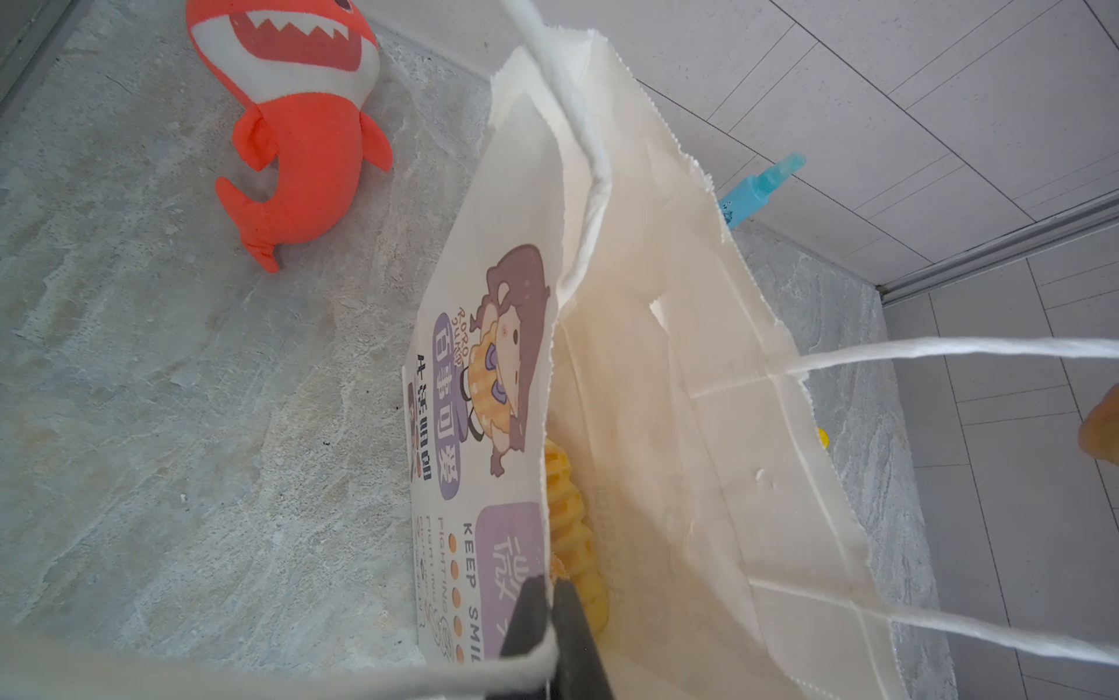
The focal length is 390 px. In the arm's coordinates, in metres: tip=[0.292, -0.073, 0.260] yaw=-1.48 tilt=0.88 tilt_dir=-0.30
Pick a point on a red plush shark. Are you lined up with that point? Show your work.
Red plush shark: pixel (290, 121)
Going straight down, the gripper lands at: (486, 571)
Error right in the picture ≈ -0.119 m
Error up in the picture ≈ 0.273 m
Picture right, in the arm's axes = (cos(yaw), sin(yaw)) = (cos(-1.48), sin(-1.48)) = (0.091, -0.996)
Picture up, in the arm's axes = (-sin(yaw), cos(yaw)) = (0.996, 0.091)
Move = error right × picture right + error up × picture up = -0.119 × (0.091, -0.996) + 0.273 × (0.996, 0.091) = (0.261, 0.143) m
New position = tip + move = (0.292, -0.073) + (0.261, 0.143) = (0.553, 0.070) m
Length of the move = √(0.261² + 0.143²) = 0.298 m
Lined up (within 0.02 m)? 0.298 ≥ 0.02, so no
